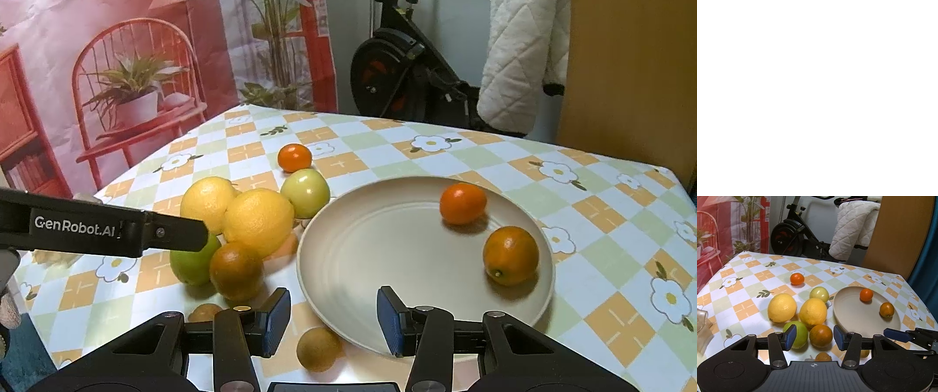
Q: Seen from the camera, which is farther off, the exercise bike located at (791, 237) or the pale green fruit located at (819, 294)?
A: exercise bike
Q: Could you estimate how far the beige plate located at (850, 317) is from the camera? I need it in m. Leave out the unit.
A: 0.282
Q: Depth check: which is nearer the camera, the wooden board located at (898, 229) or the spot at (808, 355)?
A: spot at (808, 355)
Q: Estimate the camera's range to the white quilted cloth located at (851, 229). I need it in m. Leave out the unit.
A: 0.715
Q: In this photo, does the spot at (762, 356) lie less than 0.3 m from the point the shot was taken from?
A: Yes.
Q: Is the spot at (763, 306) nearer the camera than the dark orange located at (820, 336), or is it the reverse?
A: dark orange located at (820, 336)
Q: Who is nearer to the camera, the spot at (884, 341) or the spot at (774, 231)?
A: spot at (884, 341)
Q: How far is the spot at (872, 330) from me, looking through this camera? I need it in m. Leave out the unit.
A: 0.261
